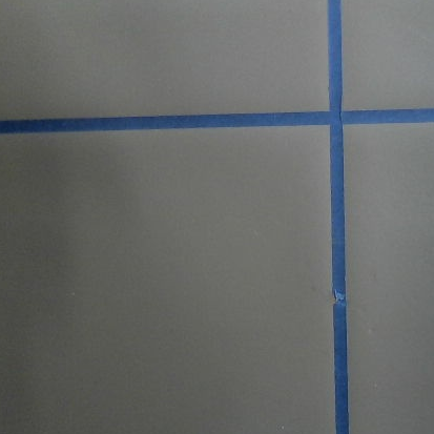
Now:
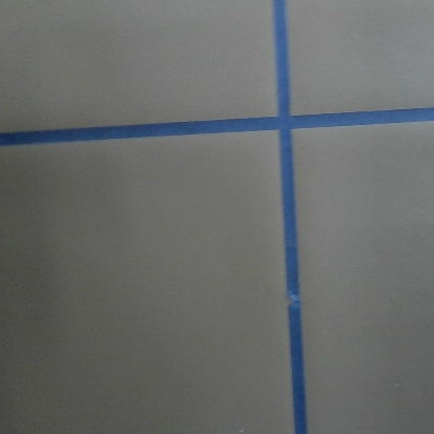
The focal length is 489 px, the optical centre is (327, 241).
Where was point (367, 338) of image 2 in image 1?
[412, 340]
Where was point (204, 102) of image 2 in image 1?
[255, 94]
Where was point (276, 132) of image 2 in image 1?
[327, 127]
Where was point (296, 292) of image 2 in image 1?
[342, 291]
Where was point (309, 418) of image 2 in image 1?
[350, 419]
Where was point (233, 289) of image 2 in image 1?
[278, 286]
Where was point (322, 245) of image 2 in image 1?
[369, 244]
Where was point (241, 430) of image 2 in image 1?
[281, 428]
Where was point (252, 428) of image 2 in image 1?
[292, 426]
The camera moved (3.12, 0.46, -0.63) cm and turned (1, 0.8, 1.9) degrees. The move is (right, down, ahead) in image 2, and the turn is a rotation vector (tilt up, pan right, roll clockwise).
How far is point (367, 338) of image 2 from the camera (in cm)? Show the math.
Match in image 1: (412, 340)
Lens distortion: small
Without the rotation = (412, 340) rotated by (-1, -0.8, -1.9) degrees = (409, 346)
Shift in x = 409 - 367 = 42 px
Pixels from centre = 409 - 327 = 82 px
Depth = (focal length * move right - pixels from centre * move ahead) / shift = (489 * 3.12 - 82 * (-0.63)) / 42 = (1525.68 - (-51.66)) / 42 = 1577.34 / 42 = 37.6 cm
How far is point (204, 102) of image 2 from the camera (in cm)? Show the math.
Match in image 1: (255, 94)
Lens distortion: small
Without the rotation = (255, 94) rotated by (-1, -0.8, -1.9) degrees = (244, 106)
Shift in x = 244 - 204 = 40 px
Pixels from centre = 244 - 327 = -83 px
Depth = (focal length * move right - pixels from centre * move ahead) / shift = (489 * 3.12 - (-83) * (-0.63)) / 40 = (1525.68 - 52.29) / 40 = 1473.39 / 40 = 36.8 cm
